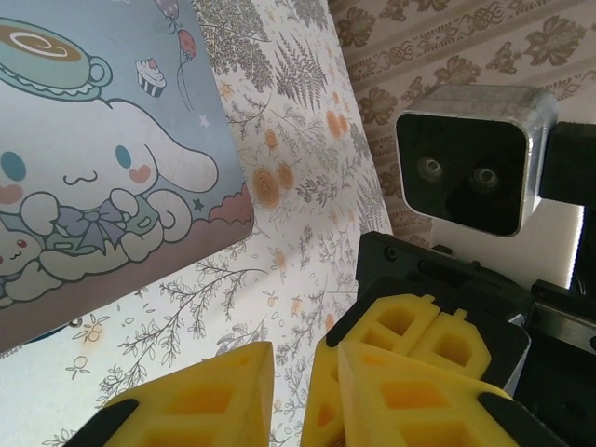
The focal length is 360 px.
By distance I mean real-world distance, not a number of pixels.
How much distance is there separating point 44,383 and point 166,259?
8.7 centimetres

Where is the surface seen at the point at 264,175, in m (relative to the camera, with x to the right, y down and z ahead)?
(-0.034, -0.045, 0.337)

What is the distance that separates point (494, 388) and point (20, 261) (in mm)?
116

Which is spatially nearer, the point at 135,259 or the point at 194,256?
the point at 135,259

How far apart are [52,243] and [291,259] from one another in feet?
0.835

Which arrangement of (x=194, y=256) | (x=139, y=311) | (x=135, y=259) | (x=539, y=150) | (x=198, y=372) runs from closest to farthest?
1. (x=198, y=372)
2. (x=539, y=150)
3. (x=135, y=259)
4. (x=194, y=256)
5. (x=139, y=311)

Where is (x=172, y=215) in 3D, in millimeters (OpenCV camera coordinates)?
(-51, -3, 143)

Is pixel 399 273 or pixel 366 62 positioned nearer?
pixel 399 273

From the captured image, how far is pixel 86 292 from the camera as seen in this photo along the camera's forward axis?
109 mm

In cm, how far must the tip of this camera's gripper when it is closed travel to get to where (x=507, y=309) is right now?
6.7

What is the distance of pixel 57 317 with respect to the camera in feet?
0.332

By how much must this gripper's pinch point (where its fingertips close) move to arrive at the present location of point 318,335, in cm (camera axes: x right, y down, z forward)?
(1.5, 7.8, 27.0)

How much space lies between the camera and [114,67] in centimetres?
13.2

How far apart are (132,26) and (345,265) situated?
14.17 inches

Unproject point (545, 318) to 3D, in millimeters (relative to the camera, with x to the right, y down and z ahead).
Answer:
(85, 33, 124)

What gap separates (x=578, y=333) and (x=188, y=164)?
15.7cm

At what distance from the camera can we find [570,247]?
12.1 cm

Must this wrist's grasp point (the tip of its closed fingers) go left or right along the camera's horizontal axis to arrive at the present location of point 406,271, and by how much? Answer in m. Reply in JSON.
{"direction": "right", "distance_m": 0.041}

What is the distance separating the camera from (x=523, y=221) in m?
0.112

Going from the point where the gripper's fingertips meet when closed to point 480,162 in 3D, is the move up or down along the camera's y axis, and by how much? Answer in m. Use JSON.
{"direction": "up", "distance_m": 0.053}

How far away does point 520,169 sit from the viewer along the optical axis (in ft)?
0.331

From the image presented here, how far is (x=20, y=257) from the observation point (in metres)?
0.096

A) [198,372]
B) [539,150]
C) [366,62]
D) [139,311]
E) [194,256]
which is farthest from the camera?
[366,62]

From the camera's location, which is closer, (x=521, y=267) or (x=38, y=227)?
(x=38, y=227)

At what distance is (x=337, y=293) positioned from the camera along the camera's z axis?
0.419 meters

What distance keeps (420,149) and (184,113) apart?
0.102 m

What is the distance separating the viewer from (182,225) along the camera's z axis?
146mm
